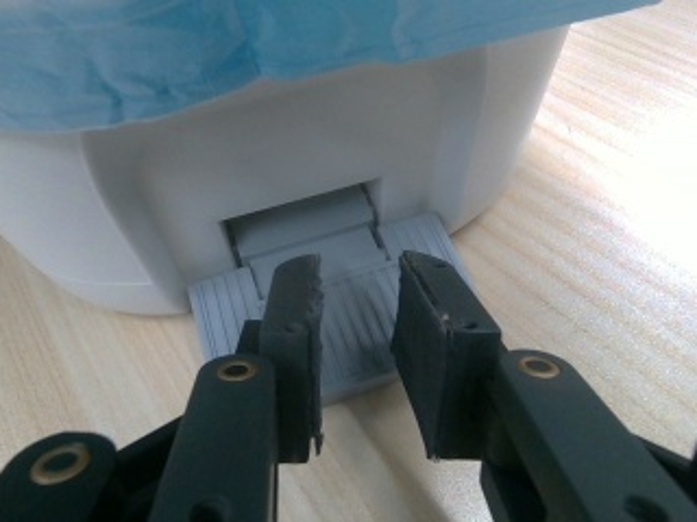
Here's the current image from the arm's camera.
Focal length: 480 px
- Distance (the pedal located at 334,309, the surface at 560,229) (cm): 8.4
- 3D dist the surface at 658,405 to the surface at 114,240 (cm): 13.2
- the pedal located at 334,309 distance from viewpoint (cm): 10.6
